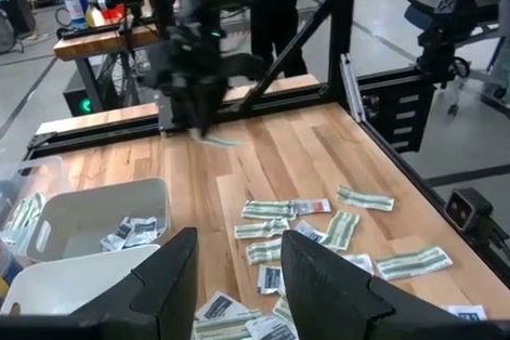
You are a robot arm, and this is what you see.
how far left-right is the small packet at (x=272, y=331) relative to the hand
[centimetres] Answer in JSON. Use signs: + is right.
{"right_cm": 5.8}

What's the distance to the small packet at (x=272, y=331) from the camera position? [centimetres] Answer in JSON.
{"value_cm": 40.9}

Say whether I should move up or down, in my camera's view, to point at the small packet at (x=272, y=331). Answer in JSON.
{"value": "down"}

